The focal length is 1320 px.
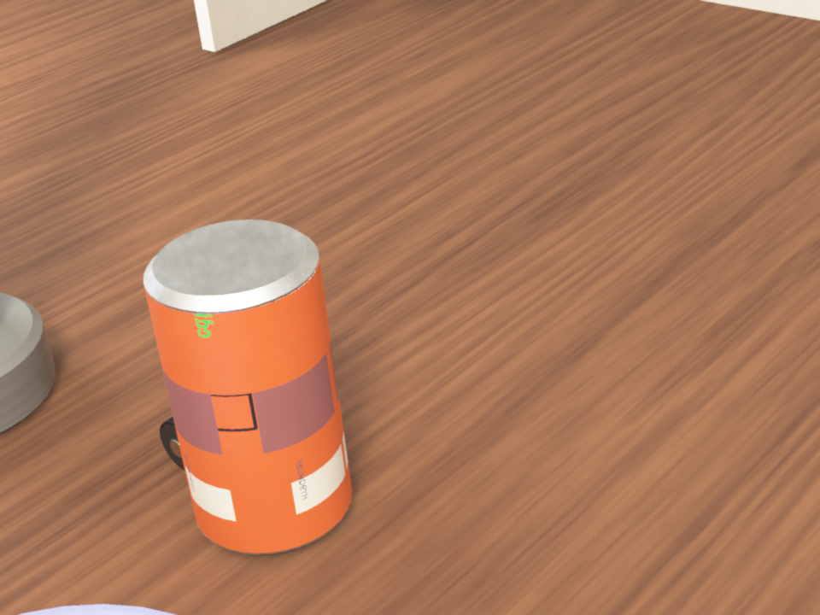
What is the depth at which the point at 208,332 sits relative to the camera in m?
0.47

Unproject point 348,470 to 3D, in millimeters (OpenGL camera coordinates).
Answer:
(-26, -67, -544)

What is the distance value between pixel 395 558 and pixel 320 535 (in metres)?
0.03

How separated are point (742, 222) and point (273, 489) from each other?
1.136 feet

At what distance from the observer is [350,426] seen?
60.1 centimetres

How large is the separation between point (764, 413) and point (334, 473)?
0.20m

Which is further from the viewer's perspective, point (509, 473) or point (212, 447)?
point (509, 473)

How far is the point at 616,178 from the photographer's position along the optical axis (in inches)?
31.18

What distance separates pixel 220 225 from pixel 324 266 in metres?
0.22

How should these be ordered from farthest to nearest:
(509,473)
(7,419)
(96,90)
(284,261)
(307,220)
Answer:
1. (96,90)
2. (307,220)
3. (7,419)
4. (509,473)
5. (284,261)

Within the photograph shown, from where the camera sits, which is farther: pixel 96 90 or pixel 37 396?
pixel 96 90

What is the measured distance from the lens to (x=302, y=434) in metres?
0.50

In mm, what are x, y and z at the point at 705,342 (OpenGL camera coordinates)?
(142, -17, -634)

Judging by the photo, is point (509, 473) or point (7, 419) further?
point (7, 419)

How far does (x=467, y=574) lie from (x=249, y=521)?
0.09 meters

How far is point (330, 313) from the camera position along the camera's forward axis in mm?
687

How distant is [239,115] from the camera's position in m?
0.93

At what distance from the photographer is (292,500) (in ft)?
1.69

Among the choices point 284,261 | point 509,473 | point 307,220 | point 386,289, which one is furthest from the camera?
point 307,220

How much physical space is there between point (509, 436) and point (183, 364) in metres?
0.17

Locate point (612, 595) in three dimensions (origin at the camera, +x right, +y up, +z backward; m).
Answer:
(0.076, -0.108, -0.495)

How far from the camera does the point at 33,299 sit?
2.387ft

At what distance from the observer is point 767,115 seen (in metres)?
0.85
